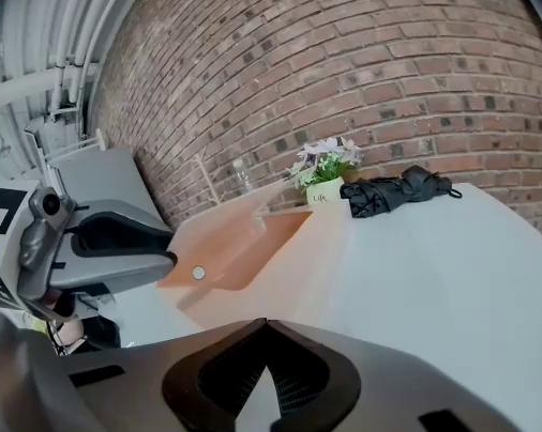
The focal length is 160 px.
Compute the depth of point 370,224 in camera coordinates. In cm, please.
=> roughly 30 centimetres
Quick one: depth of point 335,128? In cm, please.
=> roughly 47 centimetres
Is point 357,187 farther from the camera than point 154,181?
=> no
